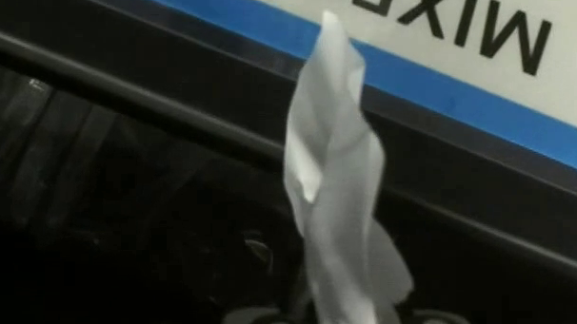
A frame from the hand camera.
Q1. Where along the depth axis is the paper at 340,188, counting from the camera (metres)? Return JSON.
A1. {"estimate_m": 0.15}

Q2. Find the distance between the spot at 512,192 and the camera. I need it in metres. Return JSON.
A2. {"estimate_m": 0.18}

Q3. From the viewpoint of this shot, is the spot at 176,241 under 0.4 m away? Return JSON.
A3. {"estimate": false}

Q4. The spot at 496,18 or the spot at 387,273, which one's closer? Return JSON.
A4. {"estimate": "spot at 387,273"}

